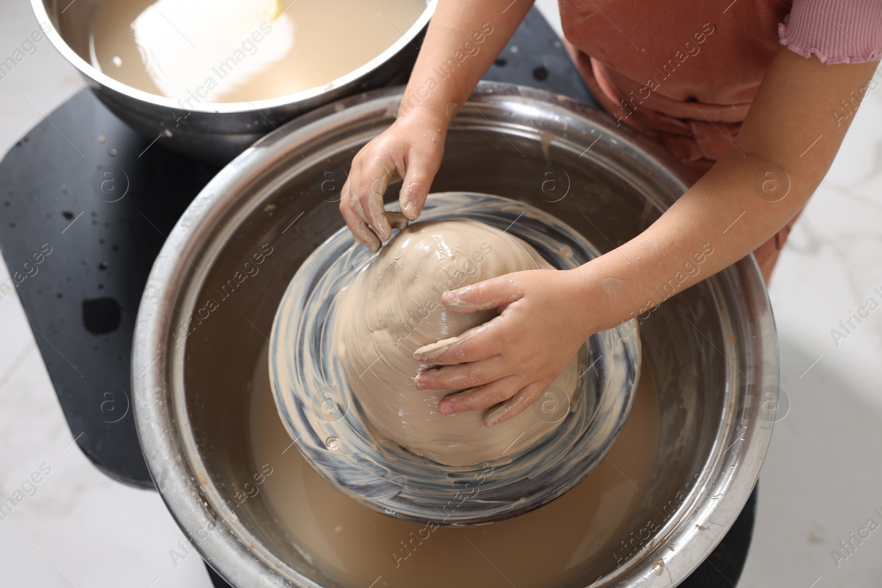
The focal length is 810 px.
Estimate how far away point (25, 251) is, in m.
0.727
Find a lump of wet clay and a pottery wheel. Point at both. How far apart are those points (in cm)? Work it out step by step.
Lump of wet clay: pixel (423, 321), depth: about 48.0 cm
Pottery wheel: pixel (401, 467), depth: about 54.2 cm
Gap in the image plane: about 10.2 cm
Depth gap = 54.2 - 48.0 = 6.2 cm
Distance = sqrt(gap in the image plane^2 + depth gap^2) = sqrt(10.2^2 + 6.2^2) = 11.9 cm
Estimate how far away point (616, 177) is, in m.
0.592
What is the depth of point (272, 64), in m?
0.720
